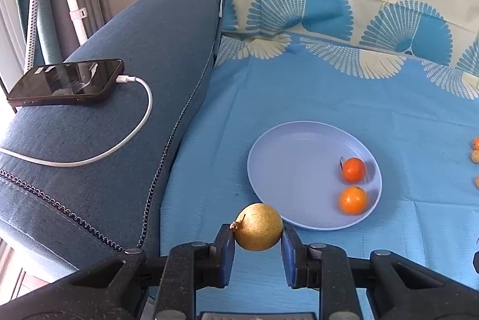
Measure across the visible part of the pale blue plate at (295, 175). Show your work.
Physical span ≈ 19.7 cm
Edges: (264, 133), (366, 217)
Span in the image = √((366 − 264)² + (217 − 133)²) = 132 px
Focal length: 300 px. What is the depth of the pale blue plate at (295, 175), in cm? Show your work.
Depth = focal length × physical span ÷ span in the image = 300 × 19.7 ÷ 132 = 44.8 cm
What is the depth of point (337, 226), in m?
0.361
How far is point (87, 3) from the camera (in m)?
0.739
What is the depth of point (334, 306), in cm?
6.6
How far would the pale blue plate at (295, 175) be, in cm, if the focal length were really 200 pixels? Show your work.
Depth = focal length × physical span ÷ span in the image = 200 × 19.7 ÷ 132 = 29.8 cm
